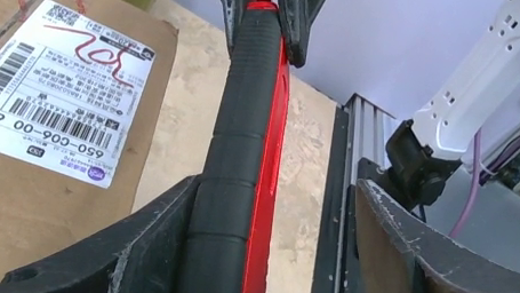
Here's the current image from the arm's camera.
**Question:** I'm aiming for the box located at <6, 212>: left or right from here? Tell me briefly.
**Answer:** Easy: left.

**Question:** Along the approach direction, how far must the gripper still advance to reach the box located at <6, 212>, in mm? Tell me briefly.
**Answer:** 9 mm in the pointing direction.

